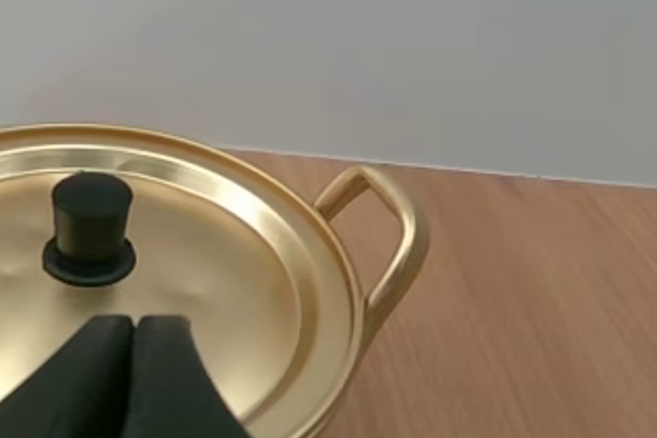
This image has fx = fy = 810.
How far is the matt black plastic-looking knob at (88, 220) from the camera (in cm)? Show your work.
Real size ≈ 3.2 cm
Endpoints: (88, 172), (88, 286)
Size in pixels = 286 - 172 = 114 px
Depth = focal length * real size / size in pixels = 810 * 3.2 / 114 = 22.7 cm
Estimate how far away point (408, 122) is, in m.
0.443
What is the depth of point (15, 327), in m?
0.215
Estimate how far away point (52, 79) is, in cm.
42.9
